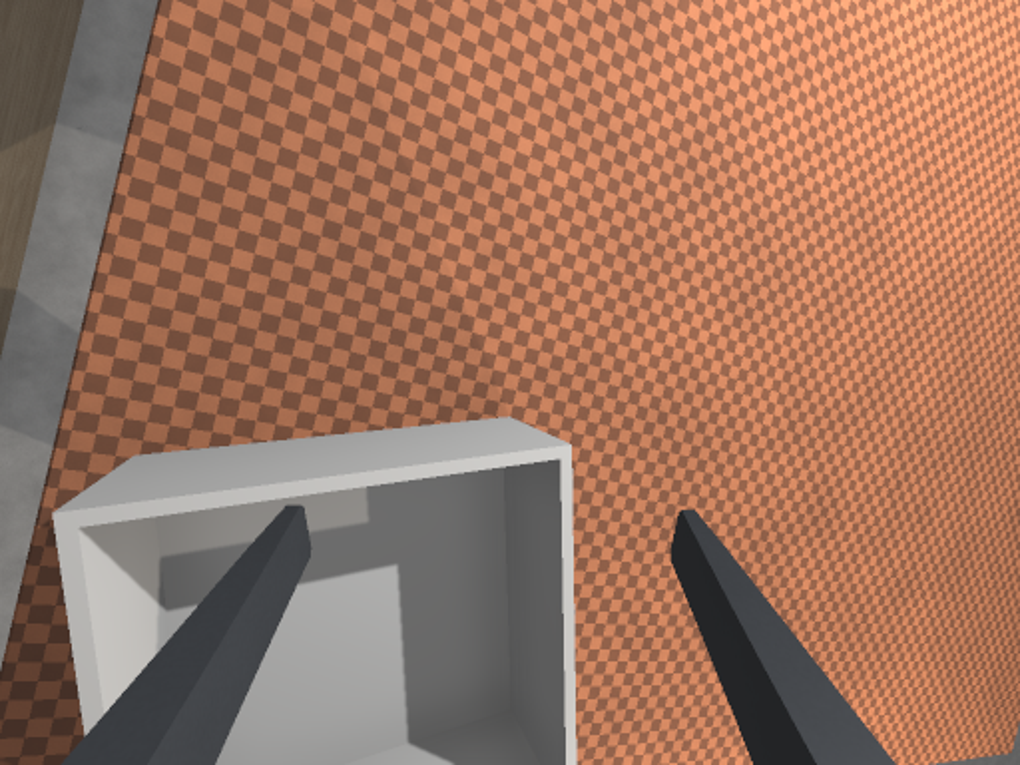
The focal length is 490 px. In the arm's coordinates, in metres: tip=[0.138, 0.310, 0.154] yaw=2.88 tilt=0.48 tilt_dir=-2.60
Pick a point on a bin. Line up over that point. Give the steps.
Bin: at (379, 602)
Going straight down, the gripper lands at: (380, 404)
Gap right in the image ≈ -0.001 m
Gap up in the image ≈ -0.124 m
Image right, in the arm's axes = (cos(yaw), sin(yaw)) = (cos(2.88), sin(2.88)) = (-0.966, 0.259)
Image up, in the arm's axes = (-sin(yaw), cos(yaw)) = (-0.259, -0.966)
Move = gap right × image right + gap up × image up = -0.001 × (-0.966, 0.259) + (-0.124) × (-0.259, -0.966) = (0.033, 0.120) m
Target = tip + move = (0.138, 0.310) + (0.033, 0.120) = (0.171, 0.430) m
Distance to move = √(0.033² + 0.120²) = 0.124 m
Lined up to begin with (within 0.02 m)? 0.124 ≥ 0.02, so no
